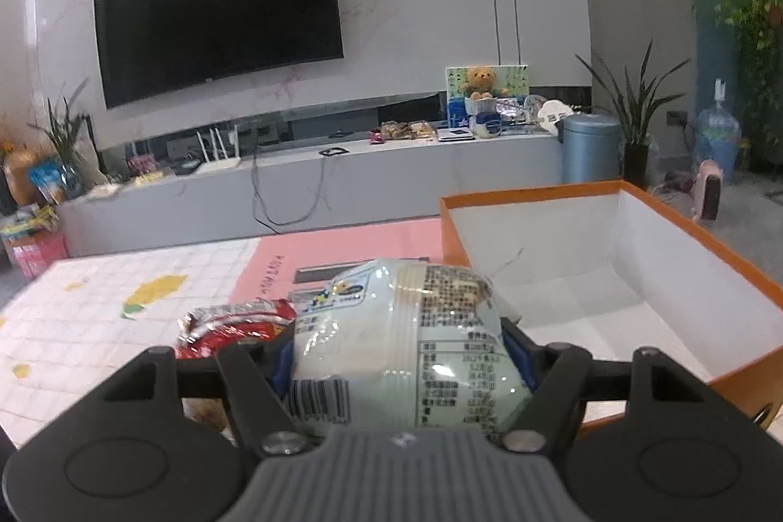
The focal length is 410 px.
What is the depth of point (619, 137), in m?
1.409
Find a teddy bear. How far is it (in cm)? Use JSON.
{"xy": [480, 82], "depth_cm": 165.6}
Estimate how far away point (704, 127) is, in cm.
175.1
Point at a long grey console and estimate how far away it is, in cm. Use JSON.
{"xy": [313, 182], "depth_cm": 160.3}
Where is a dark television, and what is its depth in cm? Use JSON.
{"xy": [217, 6], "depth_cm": 142.9}
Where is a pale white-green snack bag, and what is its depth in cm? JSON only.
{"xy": [401, 340], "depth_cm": 8.7}
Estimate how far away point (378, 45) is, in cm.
165.3
